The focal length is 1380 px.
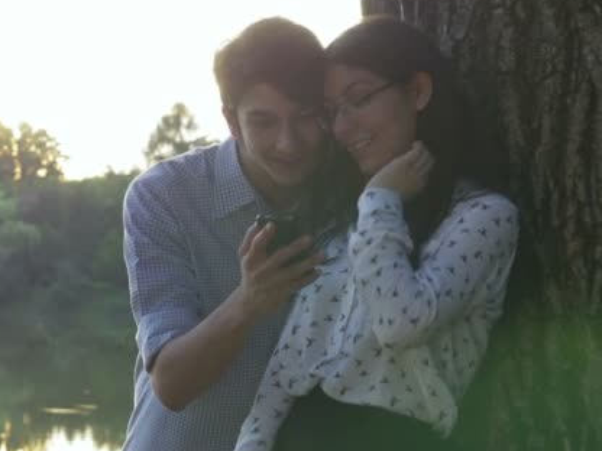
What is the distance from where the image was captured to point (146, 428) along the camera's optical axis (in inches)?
102

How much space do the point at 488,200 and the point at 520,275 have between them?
209mm

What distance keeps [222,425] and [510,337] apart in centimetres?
56

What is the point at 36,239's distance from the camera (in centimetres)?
3828

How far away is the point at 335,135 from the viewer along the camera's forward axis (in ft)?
7.76

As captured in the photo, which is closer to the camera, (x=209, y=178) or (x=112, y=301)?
(x=209, y=178)

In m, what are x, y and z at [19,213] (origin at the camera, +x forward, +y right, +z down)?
(43.25, -8.82, -0.39)

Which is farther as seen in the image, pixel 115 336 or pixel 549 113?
pixel 115 336

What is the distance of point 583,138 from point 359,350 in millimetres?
524

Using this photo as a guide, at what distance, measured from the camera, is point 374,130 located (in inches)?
91.9

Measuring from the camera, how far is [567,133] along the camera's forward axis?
231cm

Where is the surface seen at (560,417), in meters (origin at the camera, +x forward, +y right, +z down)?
(2.33, 0.44, 0.32)

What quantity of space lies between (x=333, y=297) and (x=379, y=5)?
72 centimetres

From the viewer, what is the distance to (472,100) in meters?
2.46

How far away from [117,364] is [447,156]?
27.0 meters

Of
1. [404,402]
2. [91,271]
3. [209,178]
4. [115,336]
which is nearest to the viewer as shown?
[404,402]

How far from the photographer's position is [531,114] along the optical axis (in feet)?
7.75

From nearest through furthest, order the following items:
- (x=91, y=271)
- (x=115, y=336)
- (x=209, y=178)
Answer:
1. (x=209, y=178)
2. (x=115, y=336)
3. (x=91, y=271)

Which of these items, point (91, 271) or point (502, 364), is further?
point (91, 271)

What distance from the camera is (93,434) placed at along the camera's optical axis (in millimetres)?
21859

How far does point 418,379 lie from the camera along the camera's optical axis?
213 cm

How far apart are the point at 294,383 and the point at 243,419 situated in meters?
0.31

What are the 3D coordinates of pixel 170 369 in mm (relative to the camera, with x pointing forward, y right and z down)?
(2318, -220, 242)
